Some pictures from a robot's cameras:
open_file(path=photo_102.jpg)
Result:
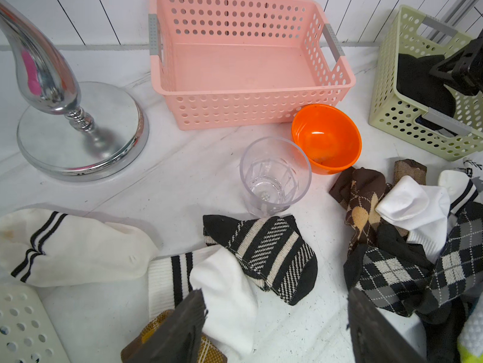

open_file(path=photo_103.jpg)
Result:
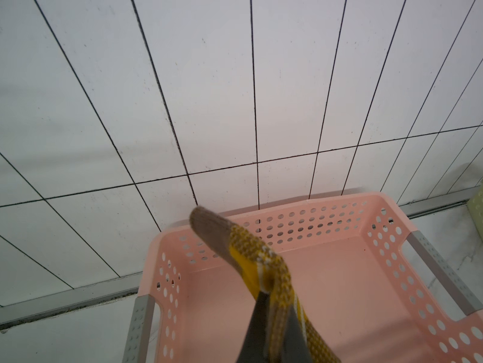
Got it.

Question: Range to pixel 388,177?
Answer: roughly 11.8 inches

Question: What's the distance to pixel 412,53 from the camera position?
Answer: roughly 7.2 inches

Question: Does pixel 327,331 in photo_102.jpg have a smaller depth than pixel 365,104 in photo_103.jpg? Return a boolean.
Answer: false

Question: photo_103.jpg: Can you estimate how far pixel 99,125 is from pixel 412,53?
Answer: roughly 11.7 inches

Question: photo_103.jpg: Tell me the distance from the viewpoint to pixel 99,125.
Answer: roughly 7.2 inches

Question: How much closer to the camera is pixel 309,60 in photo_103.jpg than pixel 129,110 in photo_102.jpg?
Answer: 5.7 inches

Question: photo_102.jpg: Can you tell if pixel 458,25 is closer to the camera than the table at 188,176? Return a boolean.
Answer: false

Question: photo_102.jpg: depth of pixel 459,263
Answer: roughly 9.4 inches

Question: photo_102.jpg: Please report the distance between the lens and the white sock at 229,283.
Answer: roughly 9.1 inches

